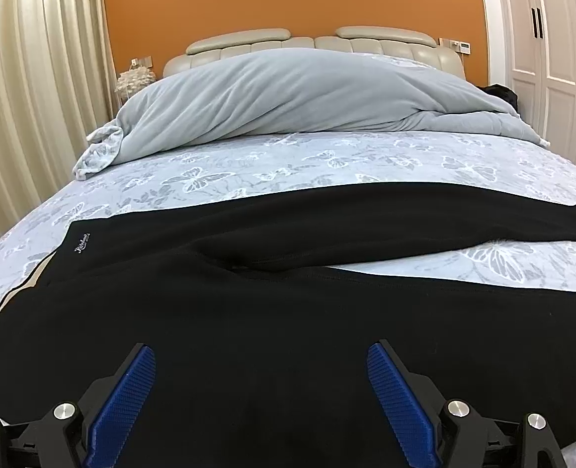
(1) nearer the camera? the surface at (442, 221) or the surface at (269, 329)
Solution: That would be the surface at (269, 329).
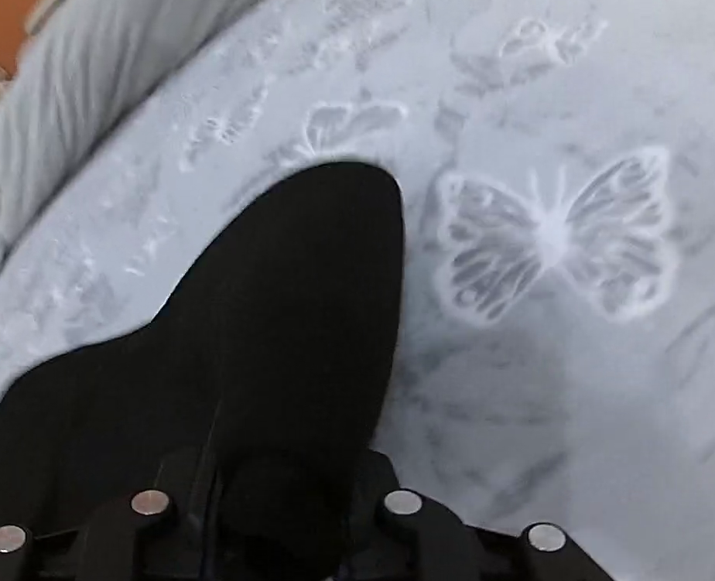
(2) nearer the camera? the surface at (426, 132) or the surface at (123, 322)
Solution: That would be the surface at (426, 132).
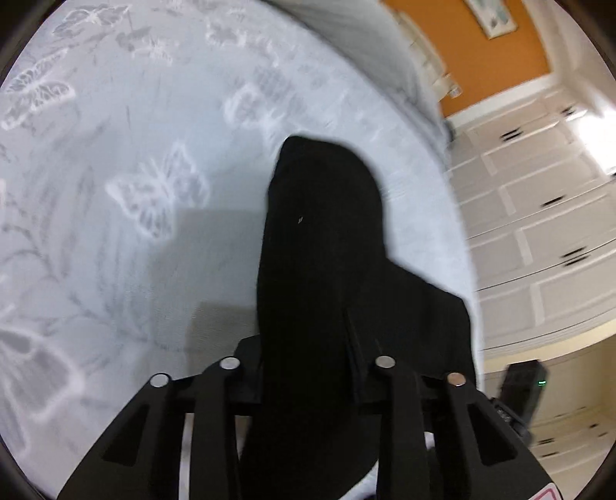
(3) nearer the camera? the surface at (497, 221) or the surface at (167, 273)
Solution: That would be the surface at (167, 273).
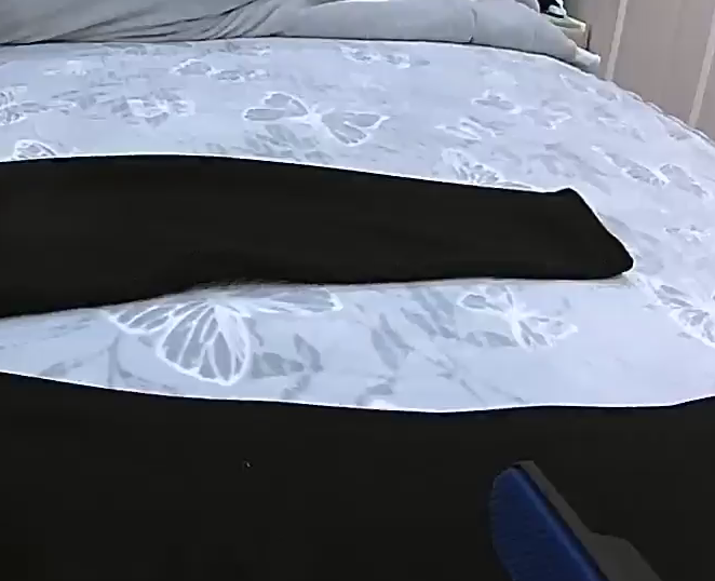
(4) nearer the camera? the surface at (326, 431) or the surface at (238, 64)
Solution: That would be the surface at (326, 431).
